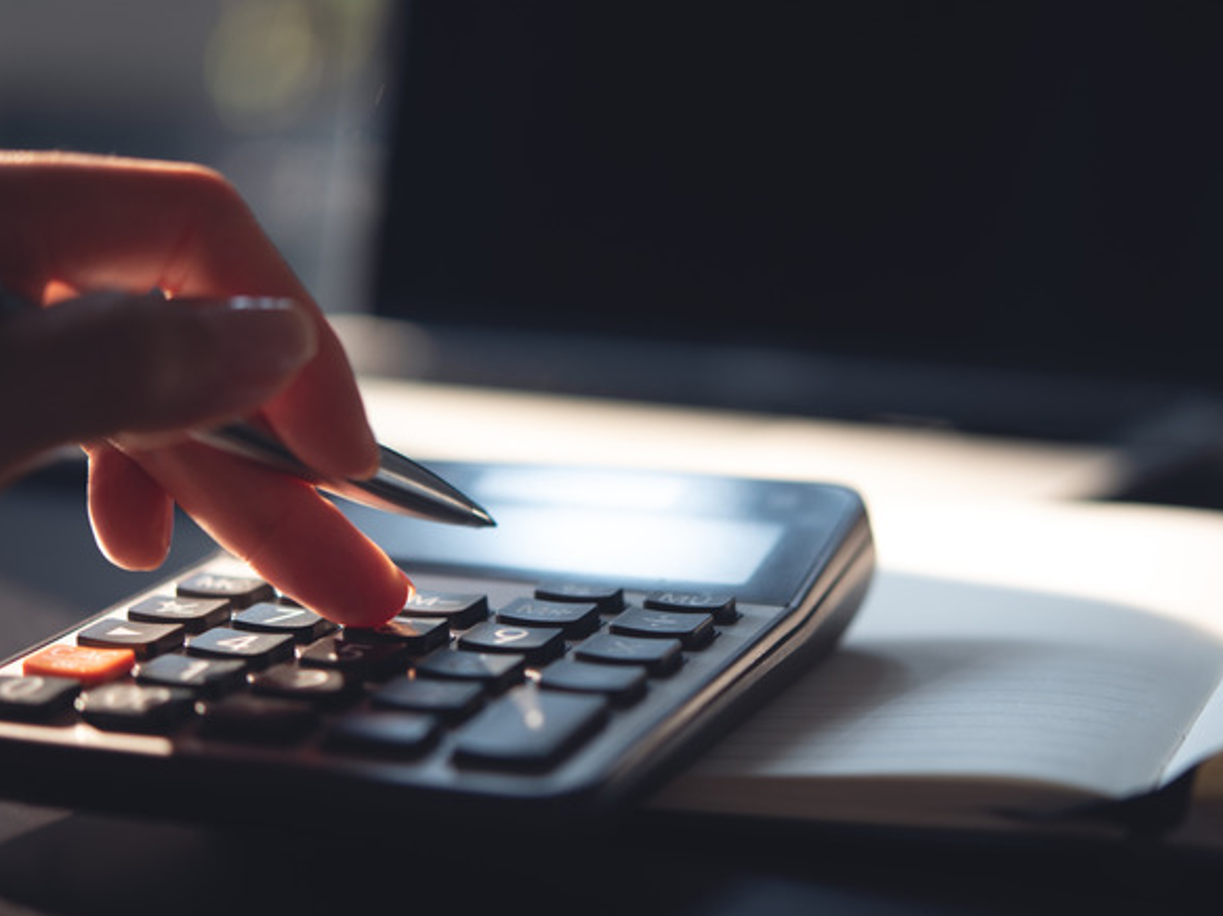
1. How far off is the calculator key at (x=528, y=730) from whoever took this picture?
12.8 in
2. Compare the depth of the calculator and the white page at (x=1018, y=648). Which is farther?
the white page
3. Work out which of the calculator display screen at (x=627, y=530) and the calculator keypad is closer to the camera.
the calculator keypad
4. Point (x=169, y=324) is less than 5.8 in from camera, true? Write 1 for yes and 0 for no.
0
